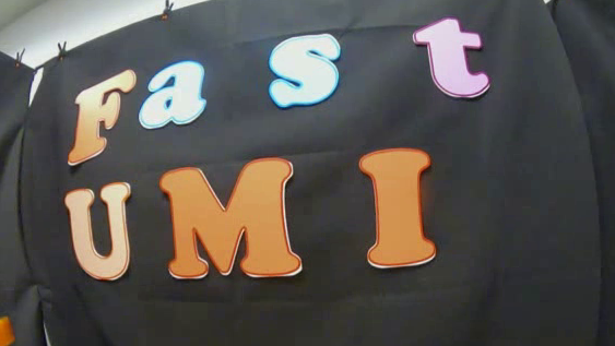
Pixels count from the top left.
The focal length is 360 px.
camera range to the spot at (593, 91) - 0.729 m.
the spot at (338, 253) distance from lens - 0.806 m.
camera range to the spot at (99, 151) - 0.974 m.
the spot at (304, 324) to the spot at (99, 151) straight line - 0.849 m.
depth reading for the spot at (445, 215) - 0.776 m.
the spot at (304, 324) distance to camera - 0.790 m.
